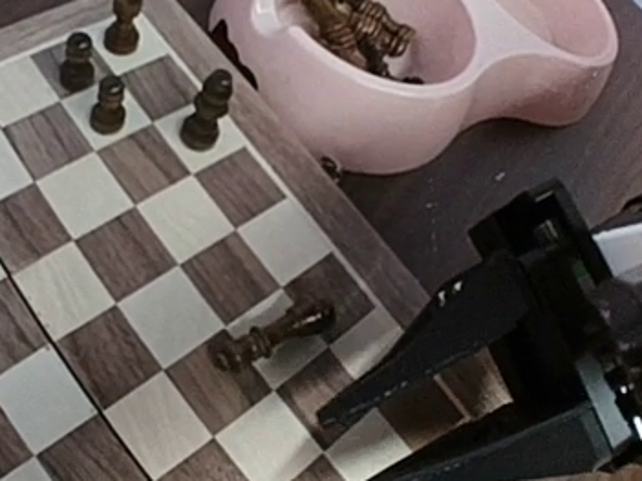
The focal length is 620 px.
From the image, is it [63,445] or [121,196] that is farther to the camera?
[121,196]

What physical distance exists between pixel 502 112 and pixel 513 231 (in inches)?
7.83

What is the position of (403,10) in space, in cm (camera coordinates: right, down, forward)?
(5.3, -14.3, 36.5)

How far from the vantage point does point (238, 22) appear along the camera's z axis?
29.5 cm

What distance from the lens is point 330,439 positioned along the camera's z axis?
228mm

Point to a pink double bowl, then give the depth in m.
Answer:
[394,141], 0.306 m

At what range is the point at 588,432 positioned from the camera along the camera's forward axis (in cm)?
17.3

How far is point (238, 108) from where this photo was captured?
0.28 m

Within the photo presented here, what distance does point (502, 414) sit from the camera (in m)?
0.19

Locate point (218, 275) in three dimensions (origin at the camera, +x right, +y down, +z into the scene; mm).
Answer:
(-40, 14, 241)

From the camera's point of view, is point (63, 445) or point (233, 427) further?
point (233, 427)

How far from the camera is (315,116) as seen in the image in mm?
293

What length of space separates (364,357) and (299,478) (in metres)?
0.06

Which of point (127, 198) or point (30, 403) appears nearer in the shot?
point (30, 403)

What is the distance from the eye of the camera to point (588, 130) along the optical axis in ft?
1.37

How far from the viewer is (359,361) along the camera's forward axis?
24.7cm

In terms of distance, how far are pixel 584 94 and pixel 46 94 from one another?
335 millimetres
